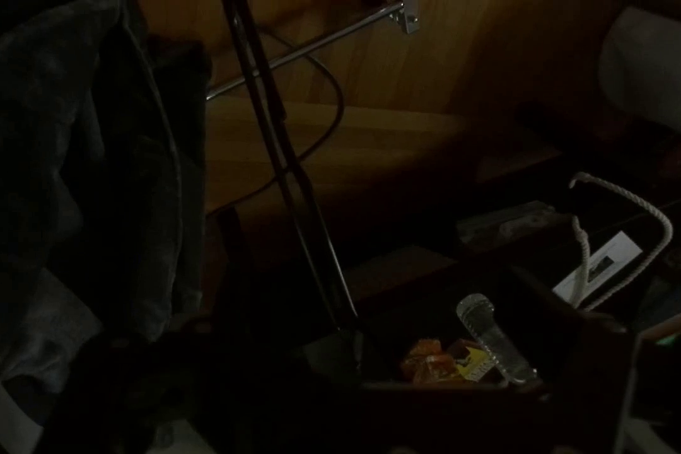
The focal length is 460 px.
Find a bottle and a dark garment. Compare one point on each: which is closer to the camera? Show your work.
Bottle: at (475, 308), depth ≈ 86.9 cm
Dark garment: at (41, 181), depth ≈ 29.8 cm
Depths: 29.8 < 86.9
Closer: dark garment
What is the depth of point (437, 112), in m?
1.138
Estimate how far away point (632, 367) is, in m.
0.093
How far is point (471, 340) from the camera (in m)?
0.963
